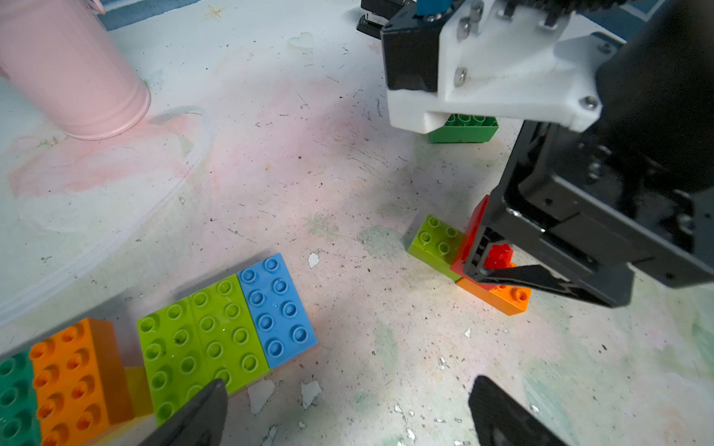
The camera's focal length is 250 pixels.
**Question:** Pixel (303,186) is how far from the camera? Give it in millimetres.
**Answer:** I'd say 243mm.

**Question:** How far back from the lens is pixel (177,379)? Give it in millimetres.
**Answer:** Pixel (177,379) sits about 144mm away.

**Question:** Let me know the depth of pixel (328,228). Give it in millimetres.
**Answer:** It's about 227mm away.

**Question:** Now determine: pixel (102,175) or pixel (368,25), which is farther from the camera?
**Answer:** Looks like pixel (368,25).

**Question:** Distance between pixel (368,25) and pixel (177,379) please
Give it in millimetres.
**Answer:** It comes to 406mm.

**Question:** How far away does pixel (267,274) sit from the point where this was shot? Give it in millimetres.
**Answer:** 170mm or so.

